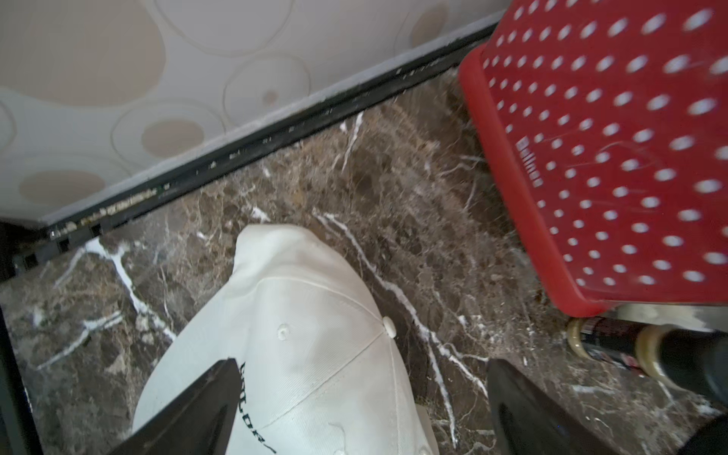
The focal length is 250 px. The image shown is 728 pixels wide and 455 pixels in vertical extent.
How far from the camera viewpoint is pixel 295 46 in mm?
254

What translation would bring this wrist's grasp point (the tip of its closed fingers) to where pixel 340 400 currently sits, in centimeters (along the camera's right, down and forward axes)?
(-1.1, 3.9, 4.4)

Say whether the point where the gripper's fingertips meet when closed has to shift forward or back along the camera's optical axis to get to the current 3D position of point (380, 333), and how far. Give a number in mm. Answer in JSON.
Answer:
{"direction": "forward", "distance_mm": 72}

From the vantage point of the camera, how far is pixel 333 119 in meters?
0.291

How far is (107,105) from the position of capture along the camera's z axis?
0.685ft

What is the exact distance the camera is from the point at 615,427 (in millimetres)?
238

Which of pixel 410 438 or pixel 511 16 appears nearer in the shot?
pixel 410 438

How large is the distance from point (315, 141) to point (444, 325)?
217 millimetres

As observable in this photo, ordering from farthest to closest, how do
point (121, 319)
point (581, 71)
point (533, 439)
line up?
point (121, 319)
point (581, 71)
point (533, 439)

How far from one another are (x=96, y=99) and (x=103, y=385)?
0.218 metres

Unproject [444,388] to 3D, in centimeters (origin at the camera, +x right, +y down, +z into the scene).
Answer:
(7.6, 13.8, 23.1)

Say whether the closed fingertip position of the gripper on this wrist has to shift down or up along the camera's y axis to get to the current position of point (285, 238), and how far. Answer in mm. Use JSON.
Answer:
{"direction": "up", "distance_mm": 41}

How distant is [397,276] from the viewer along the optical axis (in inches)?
9.79

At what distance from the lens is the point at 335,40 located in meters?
0.271

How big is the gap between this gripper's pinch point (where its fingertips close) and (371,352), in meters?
0.065

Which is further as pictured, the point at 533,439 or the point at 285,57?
the point at 285,57

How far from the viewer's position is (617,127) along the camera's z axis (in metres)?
0.160

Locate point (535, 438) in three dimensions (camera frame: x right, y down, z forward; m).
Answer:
(0.048, 0.055, 0.070)

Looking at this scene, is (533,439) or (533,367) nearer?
(533,439)

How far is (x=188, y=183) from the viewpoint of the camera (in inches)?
10.12

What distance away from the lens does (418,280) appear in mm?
250

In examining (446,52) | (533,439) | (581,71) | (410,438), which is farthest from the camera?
(446,52)

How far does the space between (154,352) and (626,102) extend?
1.258 ft

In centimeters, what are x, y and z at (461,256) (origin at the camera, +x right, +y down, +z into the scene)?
(10.2, 2.8, 25.9)

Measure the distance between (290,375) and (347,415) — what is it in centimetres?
3.7

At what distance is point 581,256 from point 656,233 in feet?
0.174

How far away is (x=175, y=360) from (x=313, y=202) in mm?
171
